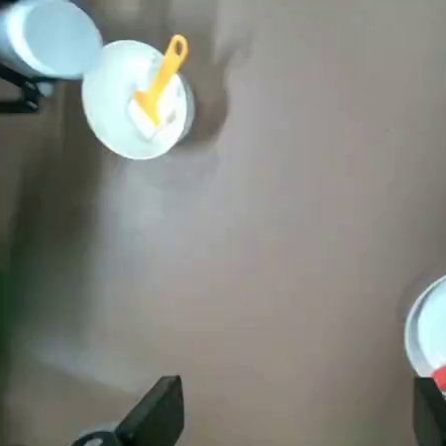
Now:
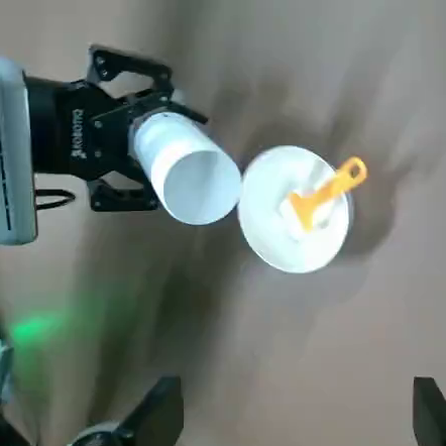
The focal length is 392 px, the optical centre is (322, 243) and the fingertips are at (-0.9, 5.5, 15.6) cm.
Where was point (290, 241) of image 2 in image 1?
[143, 141]
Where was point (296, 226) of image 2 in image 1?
[147, 125]
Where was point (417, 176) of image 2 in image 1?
[240, 56]
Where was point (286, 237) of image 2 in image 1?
[139, 138]
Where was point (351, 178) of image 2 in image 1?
[177, 55]
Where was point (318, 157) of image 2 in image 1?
[150, 49]
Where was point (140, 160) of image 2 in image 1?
out of view
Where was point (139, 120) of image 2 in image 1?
out of view
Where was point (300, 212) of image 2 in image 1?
[146, 108]
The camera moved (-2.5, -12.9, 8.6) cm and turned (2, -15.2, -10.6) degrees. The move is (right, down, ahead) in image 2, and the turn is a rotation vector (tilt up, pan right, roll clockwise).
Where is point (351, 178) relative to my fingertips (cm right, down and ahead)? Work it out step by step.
Match in image 1: (177, 55)
Lens distortion: small
Without the rotation = (177, 55) rotated by (-2, 15.2, 10.6) degrees = (321, 67)
Disparity in y = 67 - 178 = -111 px
Pixels from centre = 67 - 243 = -176 px
Depth = (focal length * move down - pixels from centre * move ahead) / disparity = (392 * (-12.9) - (-176) * 8.6) / (-111) = (-5056.8 - (-1513.6)) / (-111) = -3543.2 / (-111) = 31.9 cm
Right of the camera = (x - centre x) * depth / focal length = (351 - 322) * 31.9 / 392 = 2.4 cm
Down from the camera = (y - centre y) * depth / focal length = (178 - 243) * 31.9 / 392 = -5.3 cm
Offset = (right, down, depth) - fingertips = (2.4, -5.3, 31.9) - (-0.9, 5.5, 15.6) = (3.3, -10.8, 16.3) cm
Between the fingers? no
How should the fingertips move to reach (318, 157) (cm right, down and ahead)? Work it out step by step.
Match in image 1: (150, 49)
Lens distortion: small
Without the rotation = (150, 49) rotated by (-2, 15.2, 10.6) degrees = (298, 60)
Disparity in y = 60 - 157 = -97 px
Pixels from centre = 60 - 243 = -183 px
Depth = (focal length * move down - pixels from centre * move ahead) / disparity = (392 * (-12.9) - (-183) * 8.6) / (-97) = (-5056.8 - (-1573.8)) / (-97) = -3483 / (-97) = 35.9 cm
Right of the camera = (x - centre x) * depth / focal length = (318 - 322) * 35.9 / 392 = -0.4 cm
Down from the camera = (y - centre y) * depth / focal length = (157 - 243) * 35.9 / 392 = -7.9 cm
Offset = (right, down, depth) - fingertips = (-0.4, -7.9, 35.9) - (-0.9, 5.5, 15.6) = (0.5, -13.4, 20.3) cm
Between the fingers? no
